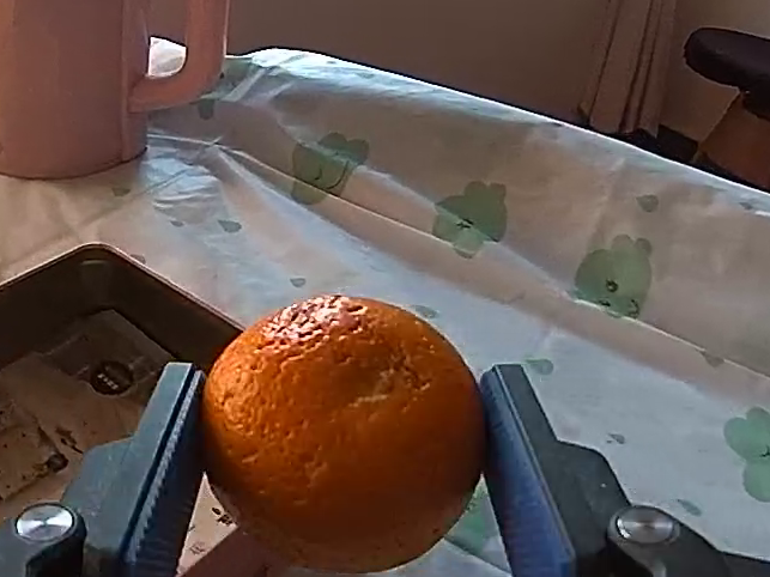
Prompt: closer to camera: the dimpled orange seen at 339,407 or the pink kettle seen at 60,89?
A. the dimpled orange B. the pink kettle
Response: A

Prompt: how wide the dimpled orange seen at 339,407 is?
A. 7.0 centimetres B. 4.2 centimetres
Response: B

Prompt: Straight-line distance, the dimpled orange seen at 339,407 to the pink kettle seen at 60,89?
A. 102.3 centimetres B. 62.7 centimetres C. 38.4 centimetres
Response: C

